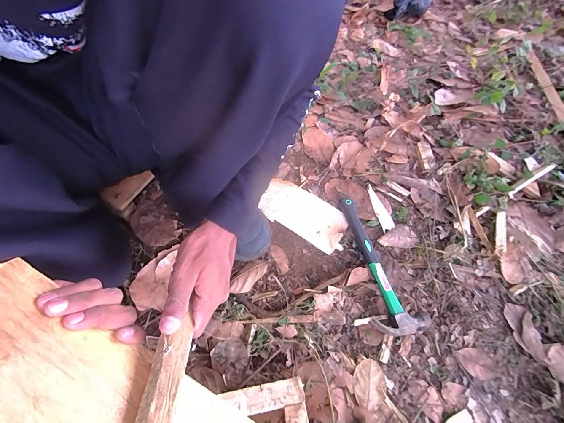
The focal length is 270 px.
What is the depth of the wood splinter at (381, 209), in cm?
56.6
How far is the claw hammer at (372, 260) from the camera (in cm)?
49.7
